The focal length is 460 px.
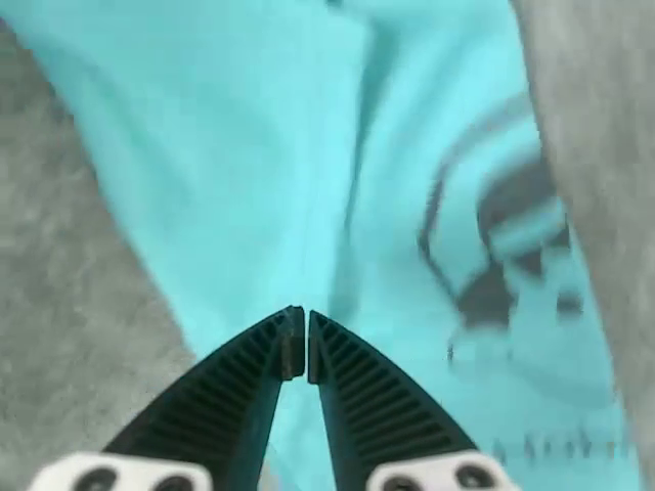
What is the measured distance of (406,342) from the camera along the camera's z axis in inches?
6.84

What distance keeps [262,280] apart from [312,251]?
0.071 feet

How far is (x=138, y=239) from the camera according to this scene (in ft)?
0.54

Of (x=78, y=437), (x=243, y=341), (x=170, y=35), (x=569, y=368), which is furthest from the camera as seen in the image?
(x=78, y=437)

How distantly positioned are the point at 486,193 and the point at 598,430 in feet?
0.43

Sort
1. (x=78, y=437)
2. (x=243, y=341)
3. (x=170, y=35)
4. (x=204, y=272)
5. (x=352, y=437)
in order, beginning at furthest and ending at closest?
(x=78, y=437)
(x=204, y=272)
(x=170, y=35)
(x=243, y=341)
(x=352, y=437)

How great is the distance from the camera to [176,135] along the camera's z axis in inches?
5.63

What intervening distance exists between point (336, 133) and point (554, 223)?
0.270 feet

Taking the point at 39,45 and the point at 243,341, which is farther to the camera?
the point at 39,45

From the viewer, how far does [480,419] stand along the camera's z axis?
18.8 centimetres

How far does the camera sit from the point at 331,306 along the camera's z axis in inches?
6.55

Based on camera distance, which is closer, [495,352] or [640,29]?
[640,29]

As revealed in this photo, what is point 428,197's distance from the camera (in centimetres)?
14.9

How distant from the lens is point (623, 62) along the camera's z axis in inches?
5.38

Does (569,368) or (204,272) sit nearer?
(204,272)

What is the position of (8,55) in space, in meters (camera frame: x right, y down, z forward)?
(-0.099, -0.057, 0.137)

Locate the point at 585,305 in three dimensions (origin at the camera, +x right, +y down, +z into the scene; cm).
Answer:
(9.4, 2.2, 17.5)

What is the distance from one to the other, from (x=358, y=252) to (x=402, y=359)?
0.161 feet

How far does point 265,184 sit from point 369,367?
71 mm

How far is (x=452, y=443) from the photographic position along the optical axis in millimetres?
84

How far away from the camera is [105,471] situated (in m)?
0.07

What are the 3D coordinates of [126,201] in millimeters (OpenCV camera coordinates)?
(-72, -15, 158)
